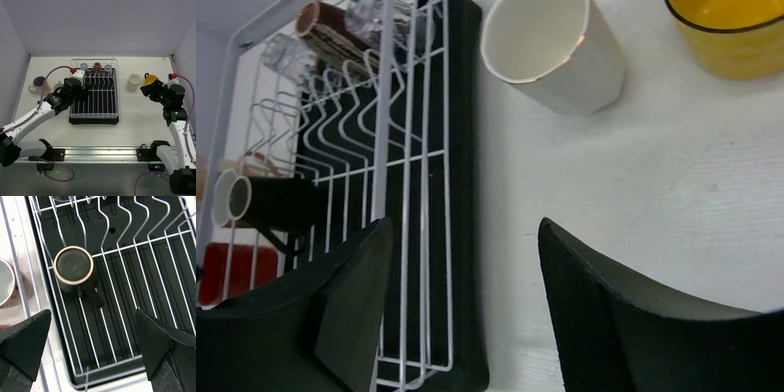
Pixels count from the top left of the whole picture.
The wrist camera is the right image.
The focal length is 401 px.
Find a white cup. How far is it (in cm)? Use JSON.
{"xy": [554, 37], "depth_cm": 32.2}
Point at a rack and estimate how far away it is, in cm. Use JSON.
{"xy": [459, 171], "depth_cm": 36.9}
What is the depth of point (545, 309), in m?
0.338
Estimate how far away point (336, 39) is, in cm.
40.9
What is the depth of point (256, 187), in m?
0.418
